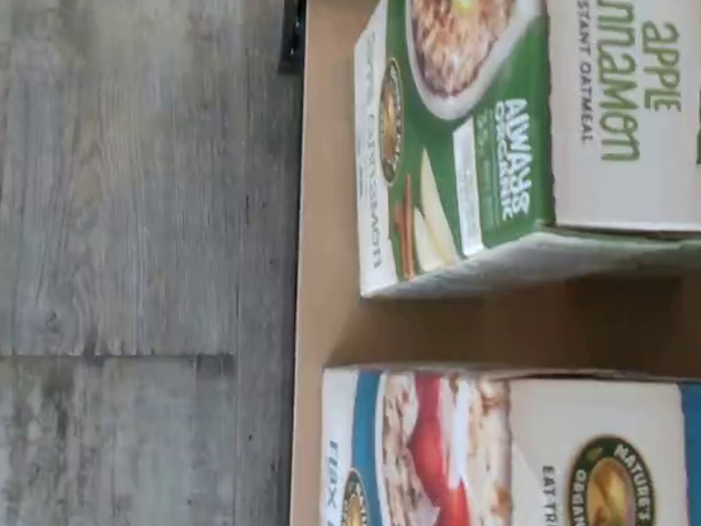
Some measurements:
[request] Distance of the point at (315, 96) from camera < 200 millimeters?
[reply] No.
[request] Find the tan shelf board and give the pixel.
[reply] (327, 307)
[request] What's the camera's distance to the green apple cinnamon carton at (538, 103)? Roughly is fine.
[reply] ~180 millimeters.
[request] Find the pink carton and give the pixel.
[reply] I'd need a view that shows the pink carton, and this one doesn't.
[request] Say the depth of the point at (292, 473). Roughly is fine.
[reply] ~386 millimeters.
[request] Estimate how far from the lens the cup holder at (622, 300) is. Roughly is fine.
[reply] I can't see the cup holder here.
